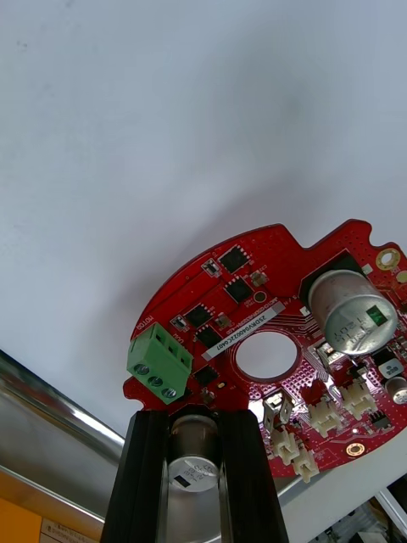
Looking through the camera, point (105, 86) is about 10.3cm away.
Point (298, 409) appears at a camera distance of 11.7cm.
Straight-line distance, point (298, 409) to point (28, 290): 10.6cm.
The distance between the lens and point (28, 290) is 12.0cm.
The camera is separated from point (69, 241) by 11.7cm.
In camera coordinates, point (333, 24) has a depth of 11.1cm.
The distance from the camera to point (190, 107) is 11.0cm.
